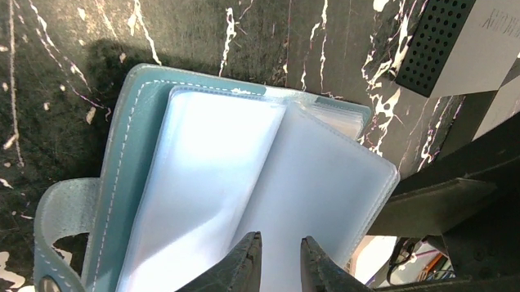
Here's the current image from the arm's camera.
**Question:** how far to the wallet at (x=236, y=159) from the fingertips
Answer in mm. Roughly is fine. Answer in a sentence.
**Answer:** It's 38 mm.

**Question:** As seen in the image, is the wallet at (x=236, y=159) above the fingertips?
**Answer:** Yes.

